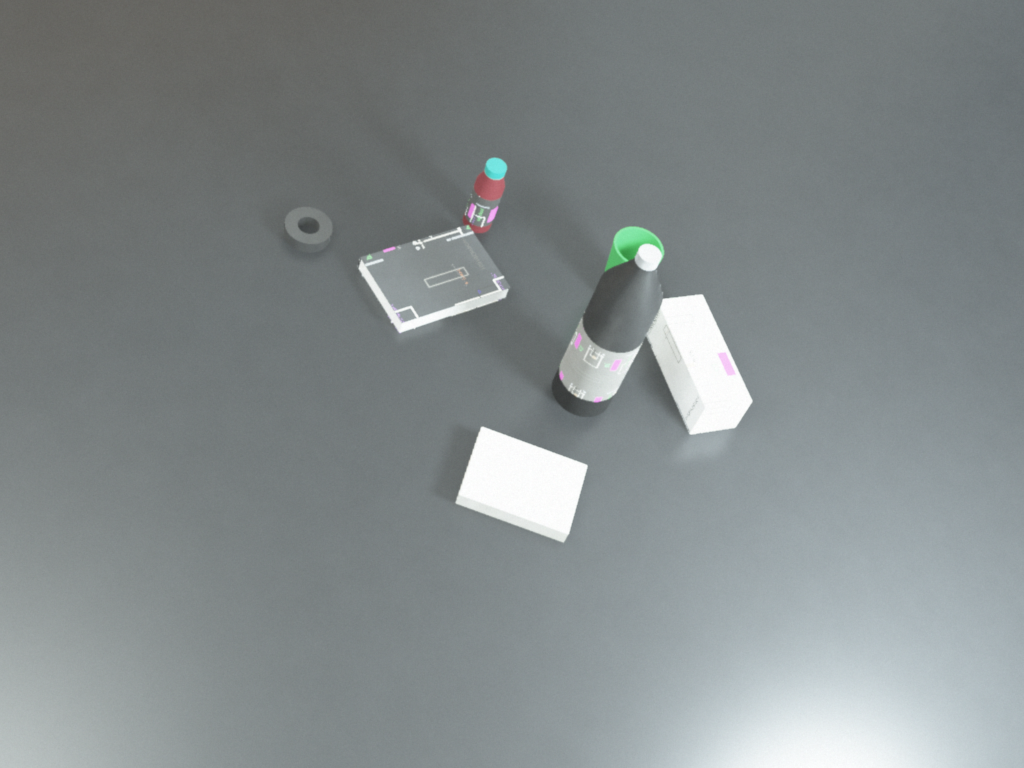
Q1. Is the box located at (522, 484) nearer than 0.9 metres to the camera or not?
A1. nope

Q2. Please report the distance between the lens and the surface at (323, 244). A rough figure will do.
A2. around 2.3 metres

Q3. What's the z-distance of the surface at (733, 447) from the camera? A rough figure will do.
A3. around 2.3 metres

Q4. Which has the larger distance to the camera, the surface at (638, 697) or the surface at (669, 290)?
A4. the surface at (669, 290)

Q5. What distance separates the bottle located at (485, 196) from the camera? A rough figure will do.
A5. around 2.4 metres

